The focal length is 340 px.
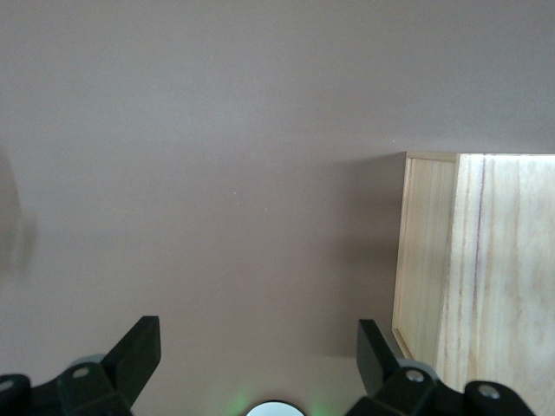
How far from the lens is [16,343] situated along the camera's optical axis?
0.722 m

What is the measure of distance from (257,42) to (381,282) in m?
0.493

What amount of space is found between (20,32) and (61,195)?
0.300 m

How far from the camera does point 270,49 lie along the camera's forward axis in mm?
582

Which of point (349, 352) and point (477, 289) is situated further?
point (349, 352)

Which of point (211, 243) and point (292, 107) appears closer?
point (292, 107)

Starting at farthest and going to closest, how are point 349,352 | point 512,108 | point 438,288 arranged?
point 349,352 > point 512,108 > point 438,288

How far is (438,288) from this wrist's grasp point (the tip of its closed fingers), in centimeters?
35.6

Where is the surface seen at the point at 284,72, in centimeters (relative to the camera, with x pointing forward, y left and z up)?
(58.7, -0.7, 24.4)

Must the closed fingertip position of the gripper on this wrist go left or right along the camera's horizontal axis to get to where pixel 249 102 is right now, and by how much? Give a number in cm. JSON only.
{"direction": "left", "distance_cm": 4.5}

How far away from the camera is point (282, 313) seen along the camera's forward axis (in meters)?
0.666

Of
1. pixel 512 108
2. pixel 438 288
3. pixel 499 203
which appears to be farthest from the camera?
pixel 512 108

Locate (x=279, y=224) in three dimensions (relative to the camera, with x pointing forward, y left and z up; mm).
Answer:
(636, 1, -25)

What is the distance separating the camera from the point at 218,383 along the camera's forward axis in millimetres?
704

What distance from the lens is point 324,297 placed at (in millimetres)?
654

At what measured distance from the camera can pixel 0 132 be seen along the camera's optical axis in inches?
25.28

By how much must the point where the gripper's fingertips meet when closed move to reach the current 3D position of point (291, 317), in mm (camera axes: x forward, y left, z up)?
(502, -33, -148)

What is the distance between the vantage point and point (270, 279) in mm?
656

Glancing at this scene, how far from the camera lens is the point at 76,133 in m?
0.632

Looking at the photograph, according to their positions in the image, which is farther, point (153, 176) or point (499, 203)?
point (153, 176)

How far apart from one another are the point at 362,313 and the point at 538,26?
57.5 cm

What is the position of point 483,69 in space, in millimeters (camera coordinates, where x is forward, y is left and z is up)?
(563, -343, 240)

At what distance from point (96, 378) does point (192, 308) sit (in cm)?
59.9

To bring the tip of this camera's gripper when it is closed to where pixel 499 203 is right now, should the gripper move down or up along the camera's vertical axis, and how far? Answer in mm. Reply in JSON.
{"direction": "up", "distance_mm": 72}

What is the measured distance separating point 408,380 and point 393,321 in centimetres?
59.1

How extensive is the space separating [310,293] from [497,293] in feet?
1.066

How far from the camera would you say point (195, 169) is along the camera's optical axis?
24.74 inches
